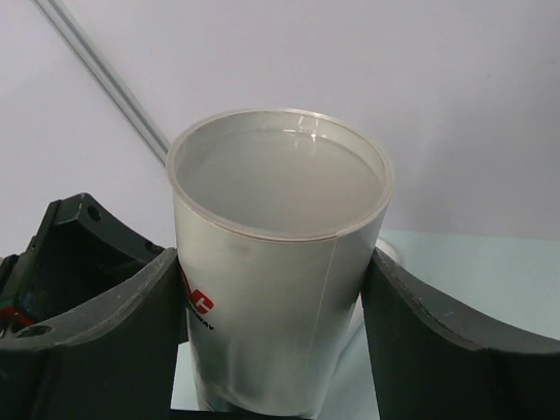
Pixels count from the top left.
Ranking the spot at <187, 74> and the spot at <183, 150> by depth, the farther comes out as the spot at <187, 74>.
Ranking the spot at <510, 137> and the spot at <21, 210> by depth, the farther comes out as the spot at <21, 210>.
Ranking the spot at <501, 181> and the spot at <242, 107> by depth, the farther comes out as the spot at <242, 107>.
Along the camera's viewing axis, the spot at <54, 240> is 16.9cm out.
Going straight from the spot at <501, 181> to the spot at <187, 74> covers 45.8cm.
